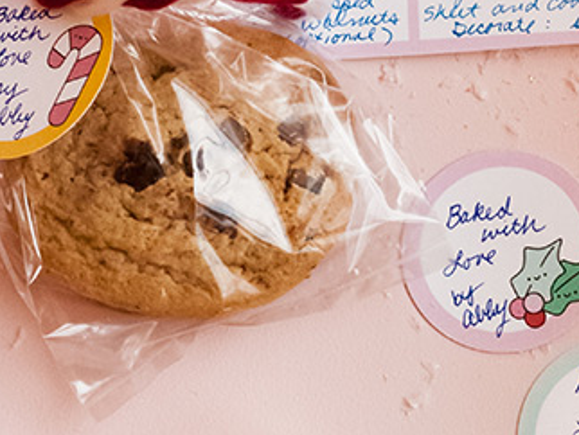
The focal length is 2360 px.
Report the depth value at the chocolate chip cookie.
Options: 56.4 centimeters | 35.4 centimeters
56.4 centimeters
Find the distance between the point at (274, 353) and the camera.
Options: 58.5 centimeters | 113.5 centimeters
58.5 centimeters
What is the distance between the camera and the point at (213, 261)?
Options: 56.6 centimeters | 116.2 centimeters
56.6 centimeters
need distance the chocolate chip cookie at (193, 175) to the point at (333, 106)
Options: 1.9 centimeters | 3.9 centimeters | 8.0 centimeters | 0.9 centimeters
3.9 centimeters
What's the z-distance of the point at (69, 229) from the camera?
Options: 112.0 centimeters | 28.8 centimeters | 14.6 centimeters | 56.8 centimeters
56.8 centimeters
Compute the depth of the point at (333, 106) in camera coordinates.
Options: 26.1 centimeters | 57.9 centimeters | 38.9 centimeters
57.9 centimeters
